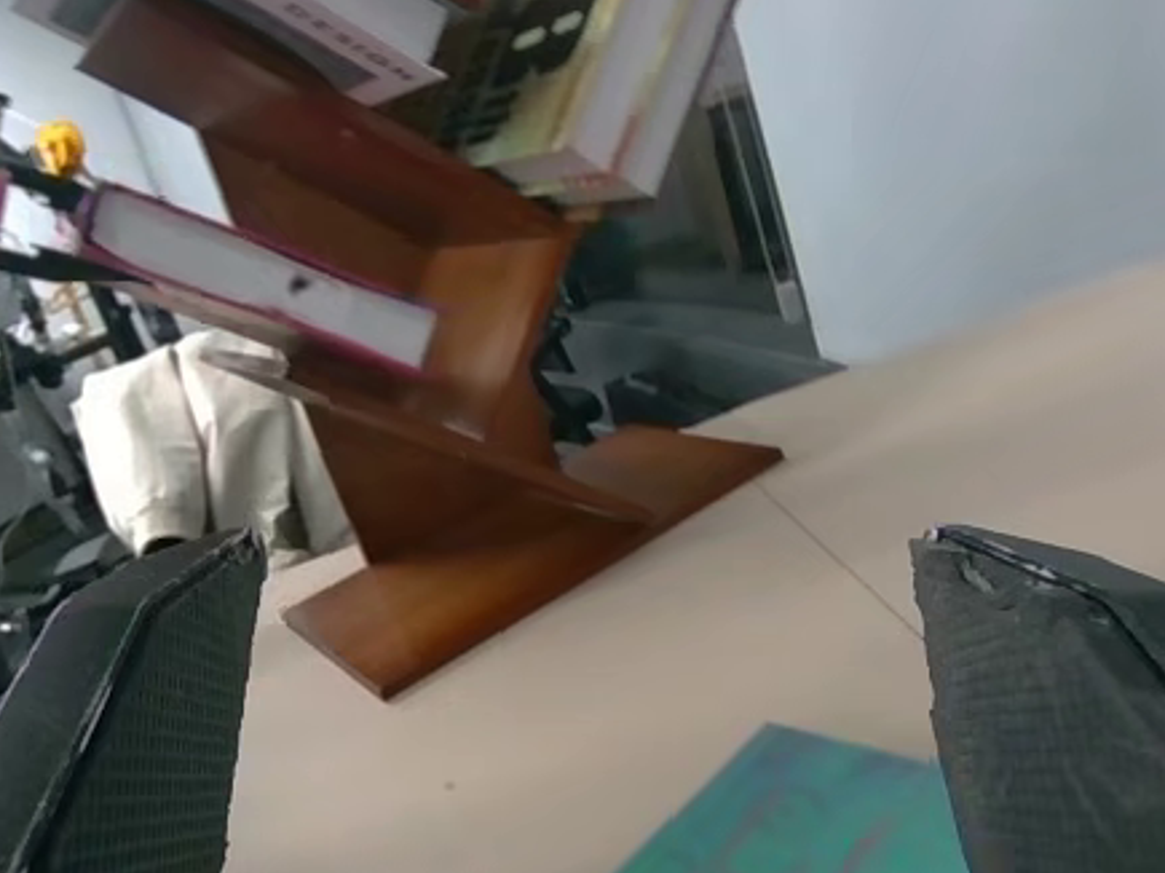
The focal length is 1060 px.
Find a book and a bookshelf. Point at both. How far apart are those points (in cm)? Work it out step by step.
Book: at (228, 277), depth ≈ 46.0 cm
Bookshelf: at (480, 250), depth ≈ 65.1 cm
Difference in the image plane ≈ 11.8 cm
Depth difference = 65.1 − 46.0 = 19.1 cm
Total distance = √(difference in the image plane² + depth difference²) = √(11.8² + 19.1²) = 22.5 cm
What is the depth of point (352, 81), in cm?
48.7
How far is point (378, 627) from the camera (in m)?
0.639
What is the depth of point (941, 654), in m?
0.095
